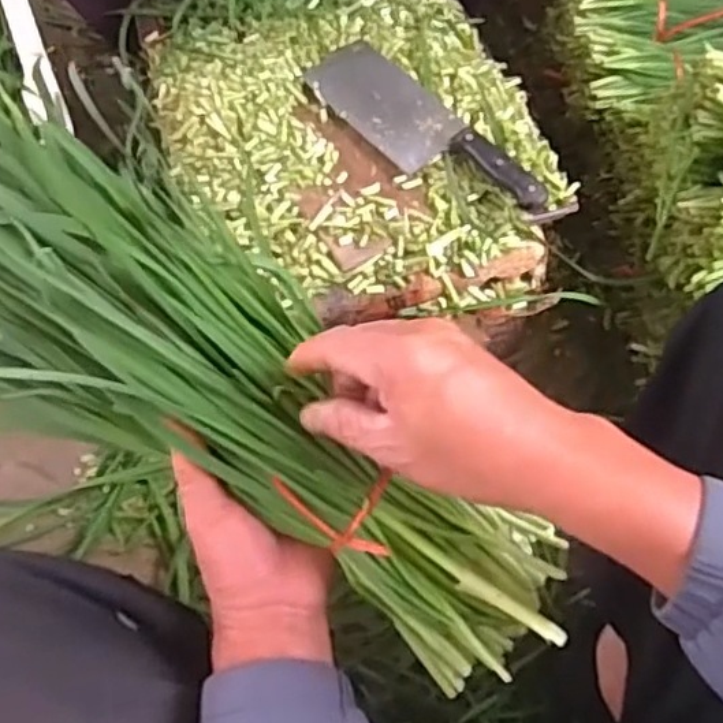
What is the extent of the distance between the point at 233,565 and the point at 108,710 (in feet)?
0.29

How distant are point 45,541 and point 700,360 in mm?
698

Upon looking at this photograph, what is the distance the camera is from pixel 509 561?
47.3 centimetres

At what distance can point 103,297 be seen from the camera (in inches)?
17.34

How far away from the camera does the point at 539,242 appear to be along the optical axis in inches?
30.70

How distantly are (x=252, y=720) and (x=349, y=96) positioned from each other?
1.909 feet

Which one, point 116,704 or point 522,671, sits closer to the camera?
point 116,704

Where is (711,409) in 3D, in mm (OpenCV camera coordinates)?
(222, 28, 524)

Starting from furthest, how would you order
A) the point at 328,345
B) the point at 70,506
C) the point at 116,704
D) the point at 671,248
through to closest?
the point at 70,506
the point at 671,248
the point at 116,704
the point at 328,345

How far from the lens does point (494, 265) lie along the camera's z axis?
773 millimetres

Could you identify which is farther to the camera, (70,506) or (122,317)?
(70,506)

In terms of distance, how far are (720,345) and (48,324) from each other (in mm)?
406

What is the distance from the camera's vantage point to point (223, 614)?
48.9 centimetres

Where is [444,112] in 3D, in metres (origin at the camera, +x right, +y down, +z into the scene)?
(0.084, -0.250, 0.790)

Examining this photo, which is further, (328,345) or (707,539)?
(328,345)

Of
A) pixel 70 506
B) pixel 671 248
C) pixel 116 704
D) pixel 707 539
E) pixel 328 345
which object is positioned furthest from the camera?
pixel 70 506

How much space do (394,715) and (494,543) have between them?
0.41 meters

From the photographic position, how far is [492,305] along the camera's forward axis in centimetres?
77.4

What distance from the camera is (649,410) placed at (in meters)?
0.56

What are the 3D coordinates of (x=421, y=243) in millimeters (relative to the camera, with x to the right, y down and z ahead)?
(56, -111, 752)

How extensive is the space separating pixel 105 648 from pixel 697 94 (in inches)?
26.40

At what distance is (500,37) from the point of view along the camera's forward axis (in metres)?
1.24

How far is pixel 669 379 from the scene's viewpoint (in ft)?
1.79
